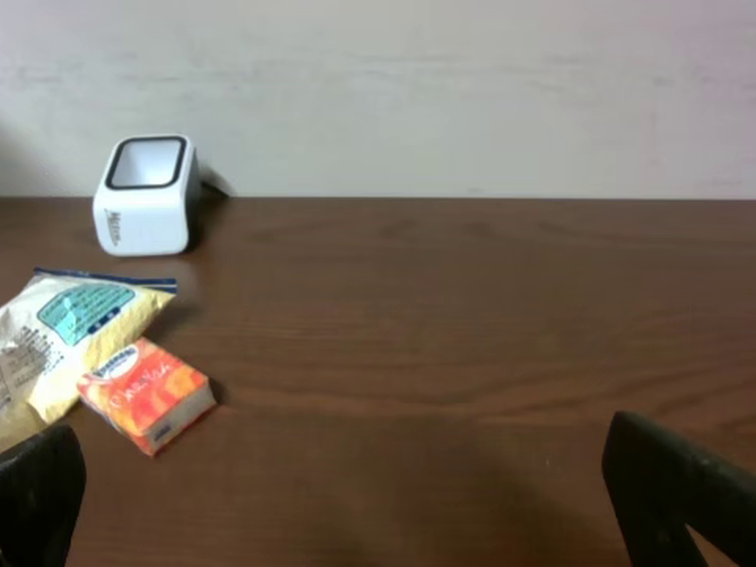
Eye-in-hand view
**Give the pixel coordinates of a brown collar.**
Brown collar not found

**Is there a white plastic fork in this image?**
No

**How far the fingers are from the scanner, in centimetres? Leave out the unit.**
45

